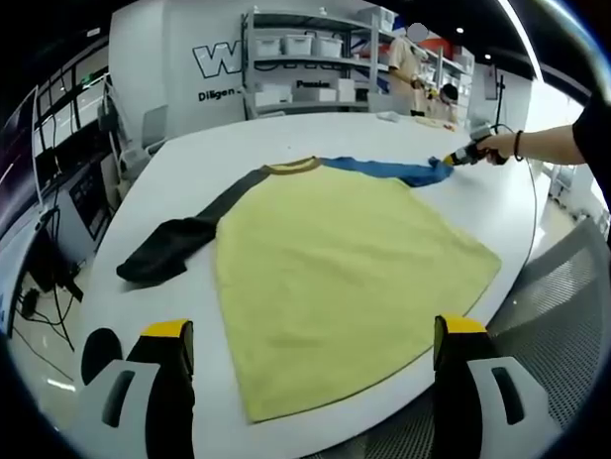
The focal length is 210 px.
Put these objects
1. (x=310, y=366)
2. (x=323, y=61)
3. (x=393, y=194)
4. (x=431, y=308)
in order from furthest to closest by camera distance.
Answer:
(x=323, y=61) > (x=393, y=194) > (x=431, y=308) > (x=310, y=366)

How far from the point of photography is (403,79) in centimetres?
120.4

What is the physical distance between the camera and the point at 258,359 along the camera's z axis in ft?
0.51

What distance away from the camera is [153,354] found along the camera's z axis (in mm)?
60

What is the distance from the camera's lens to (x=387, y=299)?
0.647ft

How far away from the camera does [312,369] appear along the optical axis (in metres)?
0.15

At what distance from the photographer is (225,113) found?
7.086 feet

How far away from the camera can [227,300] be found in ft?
0.66

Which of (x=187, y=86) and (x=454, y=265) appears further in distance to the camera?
(x=187, y=86)

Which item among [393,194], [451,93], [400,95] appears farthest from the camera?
[451,93]

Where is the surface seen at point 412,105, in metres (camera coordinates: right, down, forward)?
(0.863, -1.007, 1.330)

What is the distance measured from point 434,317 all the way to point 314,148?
0.51 metres

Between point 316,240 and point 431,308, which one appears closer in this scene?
point 431,308

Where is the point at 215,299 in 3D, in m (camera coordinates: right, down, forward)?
(-0.097, 0.075, 0.202)

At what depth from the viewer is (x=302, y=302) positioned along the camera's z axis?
7.87 inches

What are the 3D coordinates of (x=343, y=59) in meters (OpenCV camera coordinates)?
(0.403, -1.883, 1.749)

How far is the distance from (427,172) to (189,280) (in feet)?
1.76

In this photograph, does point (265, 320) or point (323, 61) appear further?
point (323, 61)

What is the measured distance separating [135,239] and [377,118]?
124.4 cm

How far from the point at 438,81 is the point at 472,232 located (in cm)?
372.8

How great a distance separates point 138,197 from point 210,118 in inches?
89.14

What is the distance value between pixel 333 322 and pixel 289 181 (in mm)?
279

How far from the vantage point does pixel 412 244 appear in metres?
0.26
